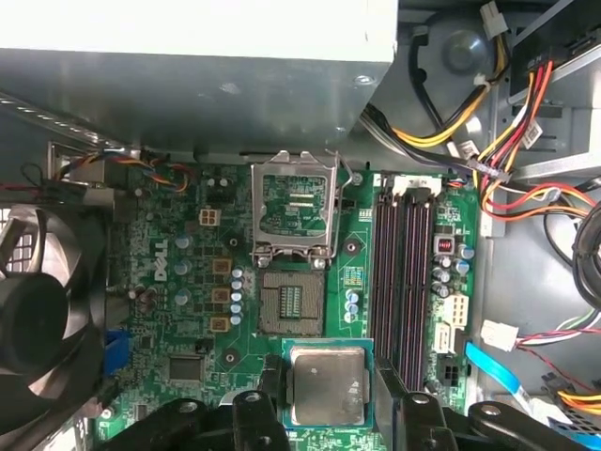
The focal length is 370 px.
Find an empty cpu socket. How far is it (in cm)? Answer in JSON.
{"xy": [293, 301], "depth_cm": 23.6}
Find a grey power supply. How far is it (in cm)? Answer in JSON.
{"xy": [189, 66], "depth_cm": 10.2}
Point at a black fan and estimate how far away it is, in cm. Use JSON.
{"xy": [42, 301], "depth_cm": 14.2}
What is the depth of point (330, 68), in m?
0.100
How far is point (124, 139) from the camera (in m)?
0.212
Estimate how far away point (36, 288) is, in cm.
13.9
